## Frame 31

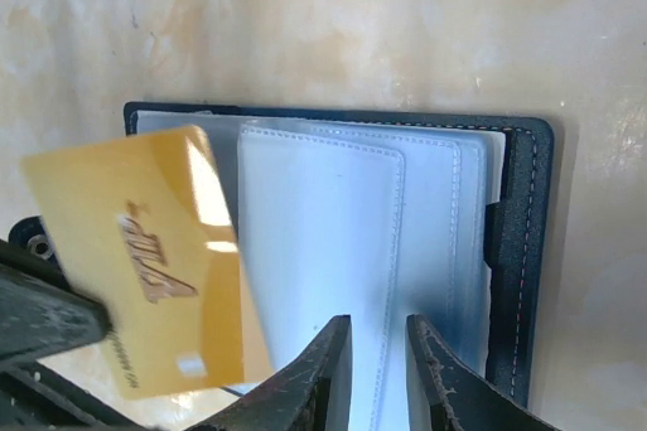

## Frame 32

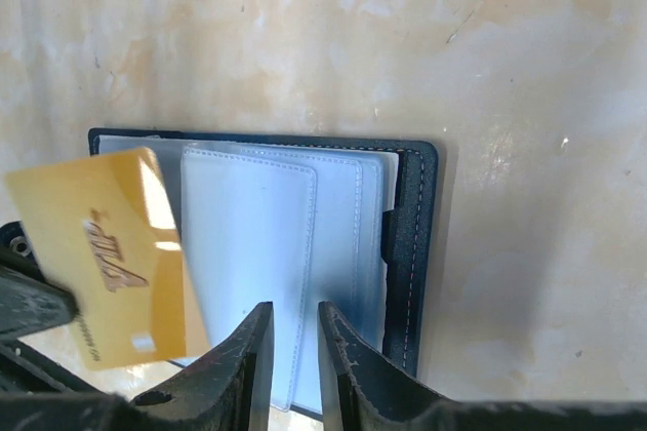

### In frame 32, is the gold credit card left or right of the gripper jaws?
left

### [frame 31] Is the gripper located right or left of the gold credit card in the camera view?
right

